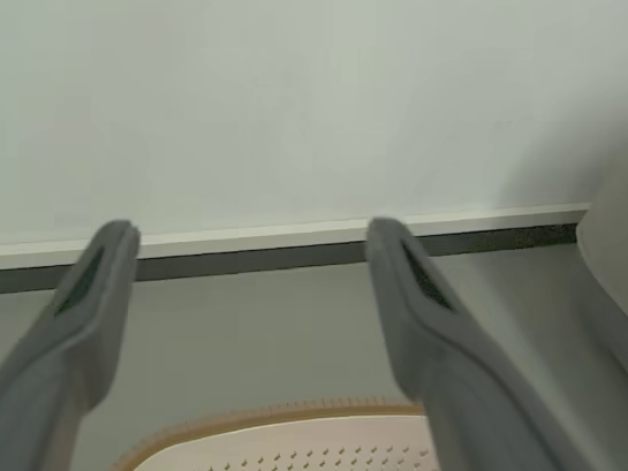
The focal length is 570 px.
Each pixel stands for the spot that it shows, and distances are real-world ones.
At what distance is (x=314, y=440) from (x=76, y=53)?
0.36m

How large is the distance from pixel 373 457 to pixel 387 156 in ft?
1.05

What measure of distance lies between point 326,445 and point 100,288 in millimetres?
373

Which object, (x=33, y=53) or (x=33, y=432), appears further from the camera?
(x=33, y=53)

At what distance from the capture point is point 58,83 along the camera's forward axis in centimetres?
45.5

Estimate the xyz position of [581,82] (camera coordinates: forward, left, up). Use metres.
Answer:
(0.640, -0.291, 0.169)

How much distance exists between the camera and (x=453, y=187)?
699 millimetres

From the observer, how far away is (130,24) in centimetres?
44.0

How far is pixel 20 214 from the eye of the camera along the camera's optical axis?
1.757 ft

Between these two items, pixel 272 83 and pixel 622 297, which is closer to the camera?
pixel 272 83

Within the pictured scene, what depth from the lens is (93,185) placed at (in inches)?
21.25

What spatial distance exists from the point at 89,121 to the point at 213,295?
0.835ft

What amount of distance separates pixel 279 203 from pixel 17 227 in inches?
11.10

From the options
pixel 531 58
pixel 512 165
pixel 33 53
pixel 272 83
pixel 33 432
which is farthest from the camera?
pixel 512 165

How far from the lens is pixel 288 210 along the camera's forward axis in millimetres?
642

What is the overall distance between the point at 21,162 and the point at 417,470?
1.424 feet

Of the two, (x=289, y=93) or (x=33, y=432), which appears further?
(x=289, y=93)

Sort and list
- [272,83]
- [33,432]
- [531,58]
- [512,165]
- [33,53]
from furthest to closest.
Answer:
[512,165], [531,58], [272,83], [33,53], [33,432]

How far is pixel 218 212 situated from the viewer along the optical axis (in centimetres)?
61.4

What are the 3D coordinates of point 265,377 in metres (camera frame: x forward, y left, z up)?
(0.587, 0.052, -0.146)

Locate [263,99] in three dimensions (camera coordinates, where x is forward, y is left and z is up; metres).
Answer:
(0.532, 0.049, 0.131)

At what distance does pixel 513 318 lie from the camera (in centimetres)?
71.8

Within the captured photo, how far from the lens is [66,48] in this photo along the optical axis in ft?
1.43
